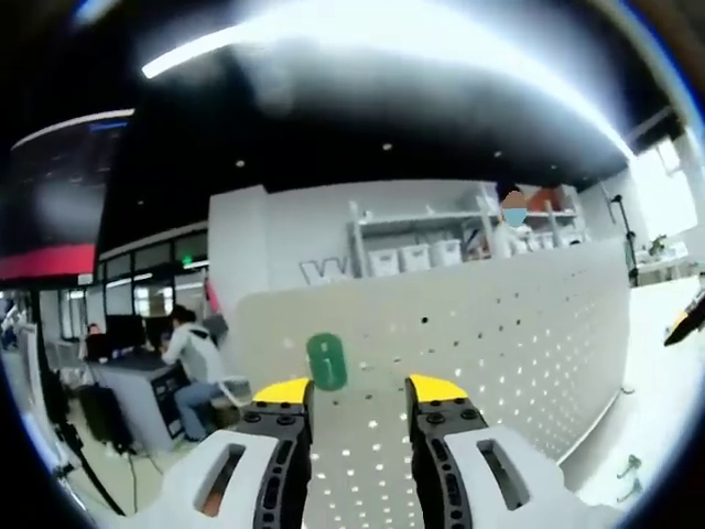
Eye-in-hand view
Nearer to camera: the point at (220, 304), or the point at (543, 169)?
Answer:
the point at (220, 304)
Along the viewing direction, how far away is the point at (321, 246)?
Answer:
9.1 feet
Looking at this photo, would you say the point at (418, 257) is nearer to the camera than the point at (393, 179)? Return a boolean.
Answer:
true
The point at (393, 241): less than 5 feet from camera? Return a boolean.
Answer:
false
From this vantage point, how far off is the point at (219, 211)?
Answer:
8.1 feet
